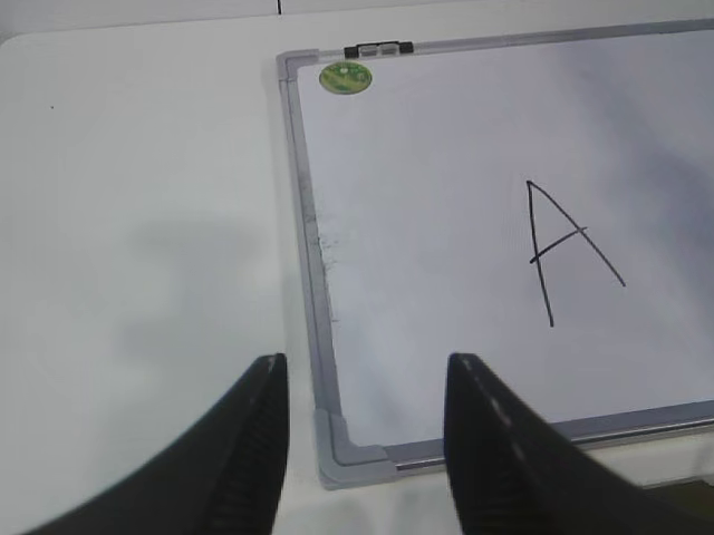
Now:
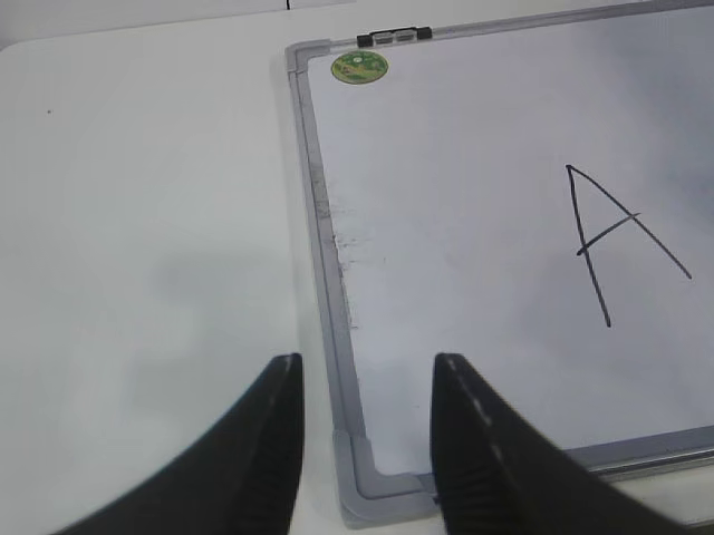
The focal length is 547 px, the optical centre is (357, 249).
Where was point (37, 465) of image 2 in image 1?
[55, 434]
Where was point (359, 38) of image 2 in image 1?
[346, 49]
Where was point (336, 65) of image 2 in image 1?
[324, 74]
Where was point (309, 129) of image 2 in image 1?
[298, 137]
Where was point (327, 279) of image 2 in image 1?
[312, 277]
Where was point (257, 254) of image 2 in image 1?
[249, 252]
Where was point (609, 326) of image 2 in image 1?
[552, 326]
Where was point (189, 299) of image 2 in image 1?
[188, 291]
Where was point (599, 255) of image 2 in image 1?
[548, 264]
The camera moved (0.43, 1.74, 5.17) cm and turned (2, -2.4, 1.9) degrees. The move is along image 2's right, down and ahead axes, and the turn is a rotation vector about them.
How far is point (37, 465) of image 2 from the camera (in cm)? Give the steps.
Same point in image 1: (55, 434)
Lens distortion: small
Without the rotation = (55, 434) rotated by (-2, 2.4, -1.9) degrees = (87, 461)
Parallax in x = 87 − 37 = 50 px
Pixels from centre = 87 − 357 = -270 px
Depth = (focal length × move right − pixels from centre × move ahead) / parallax = (547 × 0.43 − (-270) × 5.17) / 50 = (235.21 − (-1395.9)) / 50 = 1631.11 / 50 = 32.6 cm
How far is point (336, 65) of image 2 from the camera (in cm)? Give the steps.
Same point in image 1: (324, 74)
Lens distortion: small
Without the rotation = (324, 74) rotated by (-2, 2.4, -1.9) degrees = (342, 96)
Parallax in y = 96 − 65 = 31 px
Pixels from centre = 96 − 249 = -153 px
Depth = (focal length × move down − pixels from centre × move ahead) / parallax = (547 × 1.74 − (-153) × 5.17) / 31 = (951.78 − (-791.01)) / 31 = 1742.79 / 31 = 56.2 cm
